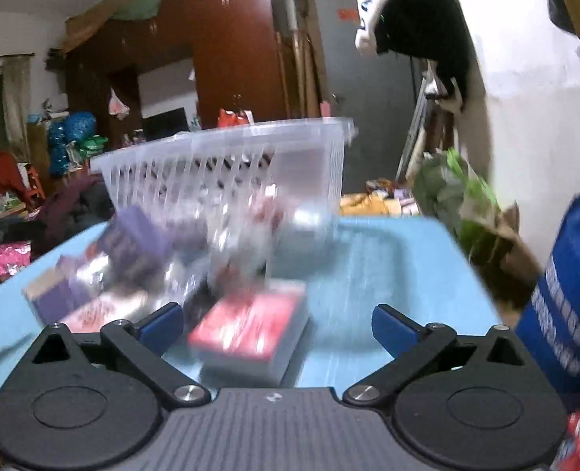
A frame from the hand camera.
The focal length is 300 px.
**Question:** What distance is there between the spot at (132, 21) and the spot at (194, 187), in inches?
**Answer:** 127.6 in

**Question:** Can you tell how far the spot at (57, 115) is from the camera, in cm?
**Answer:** 255.6 cm

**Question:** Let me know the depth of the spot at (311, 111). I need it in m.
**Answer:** 2.519 m

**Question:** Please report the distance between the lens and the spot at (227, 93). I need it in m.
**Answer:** 2.295 m

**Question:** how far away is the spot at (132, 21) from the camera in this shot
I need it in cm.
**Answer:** 213.2 cm

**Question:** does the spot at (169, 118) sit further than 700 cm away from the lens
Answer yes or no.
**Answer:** no

